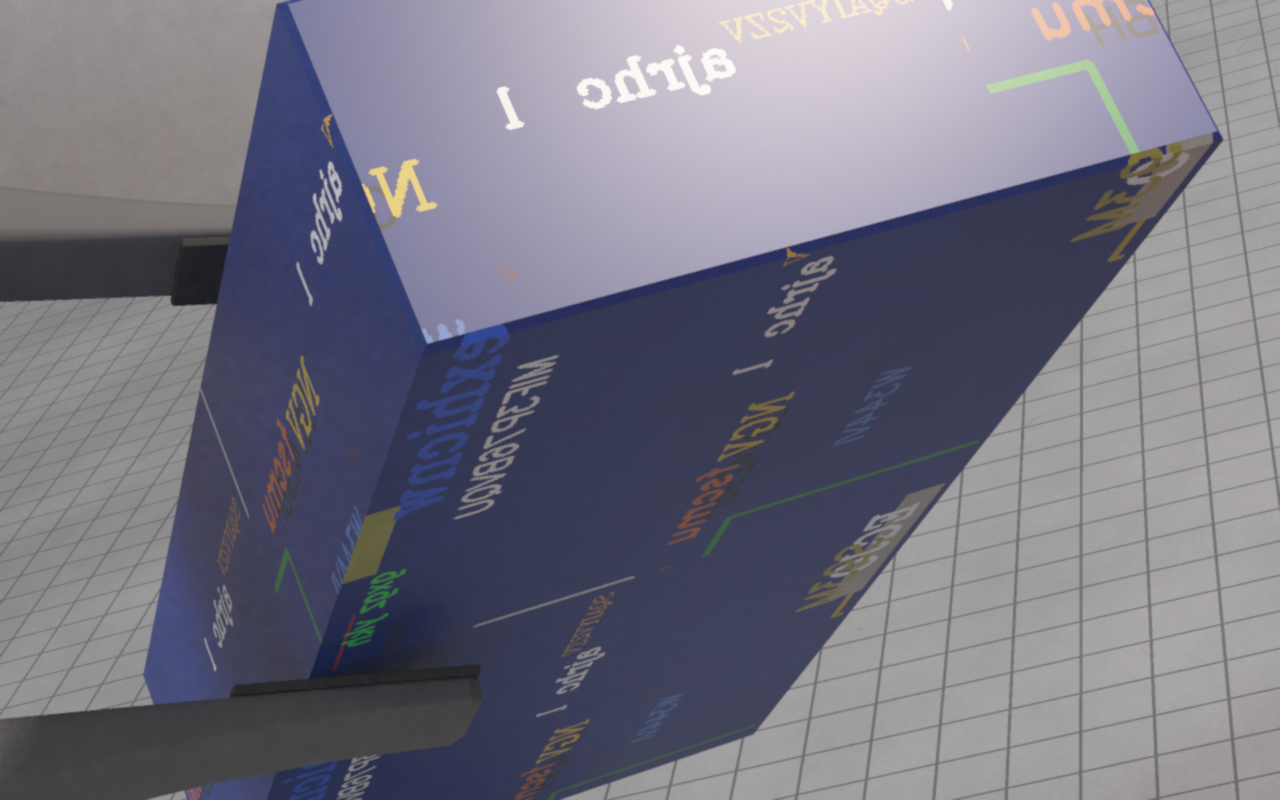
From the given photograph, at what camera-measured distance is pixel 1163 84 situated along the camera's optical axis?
0.966ft

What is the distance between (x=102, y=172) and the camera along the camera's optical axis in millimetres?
1154

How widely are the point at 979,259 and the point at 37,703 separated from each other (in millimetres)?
416

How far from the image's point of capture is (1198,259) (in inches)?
26.18

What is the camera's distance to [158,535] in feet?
2.42

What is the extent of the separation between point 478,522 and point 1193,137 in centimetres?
8.8

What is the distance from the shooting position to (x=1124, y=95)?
0.960 ft

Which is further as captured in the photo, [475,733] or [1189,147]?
[475,733]

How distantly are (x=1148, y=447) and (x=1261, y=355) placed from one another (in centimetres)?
4.0

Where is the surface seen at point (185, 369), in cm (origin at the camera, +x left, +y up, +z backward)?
(13.9, 0.9, -85.8)

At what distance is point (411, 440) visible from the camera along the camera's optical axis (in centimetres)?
28.0

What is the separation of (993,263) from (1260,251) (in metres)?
0.37

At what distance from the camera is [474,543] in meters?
0.32

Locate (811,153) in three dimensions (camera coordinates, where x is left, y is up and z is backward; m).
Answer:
(-0.017, 0.025, -0.281)

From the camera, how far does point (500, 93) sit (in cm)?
27.5

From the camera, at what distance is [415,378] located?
266 millimetres

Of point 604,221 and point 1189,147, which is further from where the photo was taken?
point 1189,147

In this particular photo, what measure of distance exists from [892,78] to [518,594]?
88mm

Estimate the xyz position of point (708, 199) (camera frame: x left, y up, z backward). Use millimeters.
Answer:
(-7, 20, -276)

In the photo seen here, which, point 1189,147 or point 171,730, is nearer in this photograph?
point 1189,147

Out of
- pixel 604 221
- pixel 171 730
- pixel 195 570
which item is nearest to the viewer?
pixel 604 221

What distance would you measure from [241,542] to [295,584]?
0.02m

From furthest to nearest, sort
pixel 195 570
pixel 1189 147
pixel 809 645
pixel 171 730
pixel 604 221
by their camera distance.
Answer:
pixel 809 645 > pixel 195 570 > pixel 171 730 > pixel 1189 147 > pixel 604 221
